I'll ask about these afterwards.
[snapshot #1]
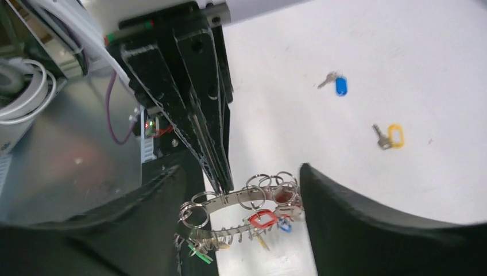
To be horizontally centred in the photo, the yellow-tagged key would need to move left.
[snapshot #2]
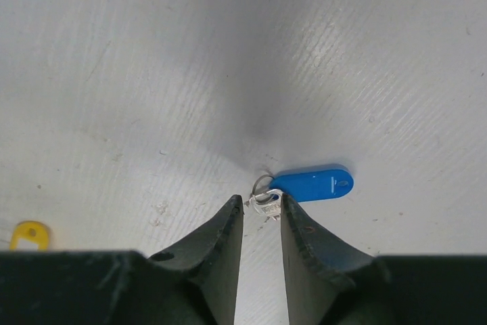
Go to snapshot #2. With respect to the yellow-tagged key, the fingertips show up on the right side of the frame.
